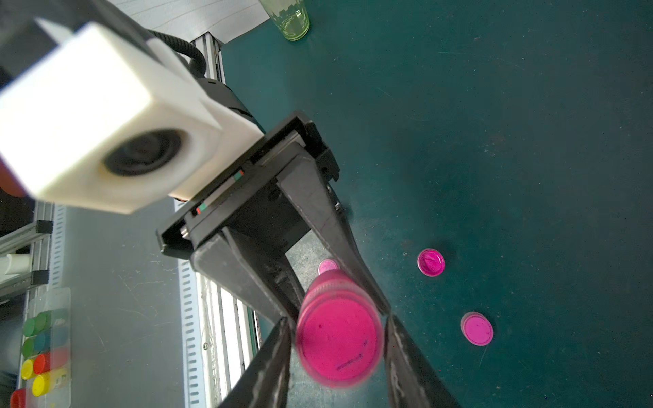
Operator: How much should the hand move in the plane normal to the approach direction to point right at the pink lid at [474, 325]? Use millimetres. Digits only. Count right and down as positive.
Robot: (175, 170)
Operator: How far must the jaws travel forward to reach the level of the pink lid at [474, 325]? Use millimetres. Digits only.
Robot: 129
